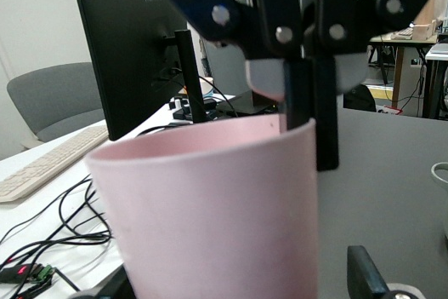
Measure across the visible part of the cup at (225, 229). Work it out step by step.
Physical span ≈ 5.9 cm
Endpoints: (113, 231), (316, 228)
Span in the image = √((316 − 113)² + (231 − 228)²) = 203 px
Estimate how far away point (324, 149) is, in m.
0.122
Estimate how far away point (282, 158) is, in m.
0.087
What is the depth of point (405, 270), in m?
0.514
